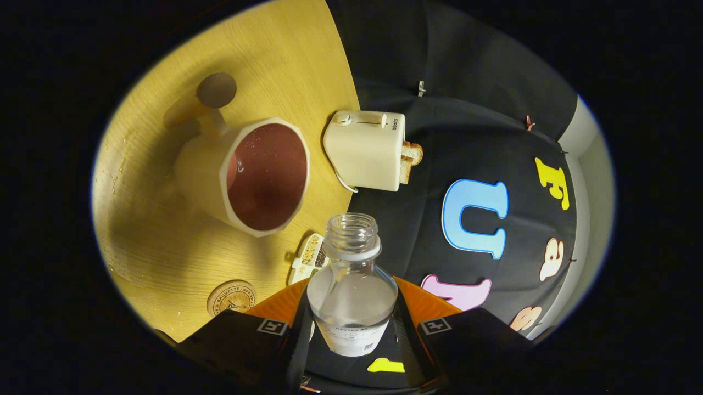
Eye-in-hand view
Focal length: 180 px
Query: Is the round cork coaster at (231, 297) further away from the camera than the cream toaster at (367, 148)?
Result: nope
Query: What is the depth value of the spot at (436, 153), in meters?
Result: 0.653
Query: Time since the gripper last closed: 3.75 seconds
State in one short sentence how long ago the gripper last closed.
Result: The gripper last closed 3.75 seconds ago.
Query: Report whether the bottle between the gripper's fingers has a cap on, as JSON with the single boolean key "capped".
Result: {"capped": false}
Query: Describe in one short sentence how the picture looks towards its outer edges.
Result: The view is a distorted fisheye image that fades to black around its edges.
Query: Given 0.2 metres, is the cream cup at (247, 175) nearer the camera than that?
Result: yep
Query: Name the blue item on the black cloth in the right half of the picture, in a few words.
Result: A blue letter U
Query: distance from the cream cup at (247, 175) to the cream toaster at (367, 148), in meters?
Result: 0.223
